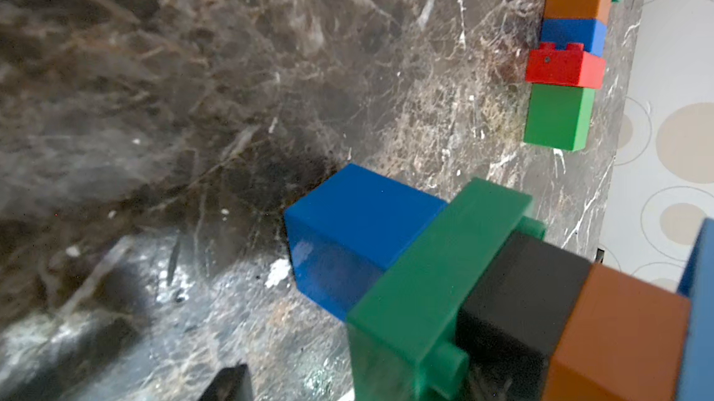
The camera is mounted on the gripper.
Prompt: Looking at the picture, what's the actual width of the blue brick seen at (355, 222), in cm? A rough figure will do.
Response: I'd put it at 4 centimetres.

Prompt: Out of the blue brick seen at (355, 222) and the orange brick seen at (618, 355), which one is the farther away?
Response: The blue brick lies farther out.

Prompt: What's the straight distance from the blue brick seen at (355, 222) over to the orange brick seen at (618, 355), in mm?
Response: About 66 millimetres.

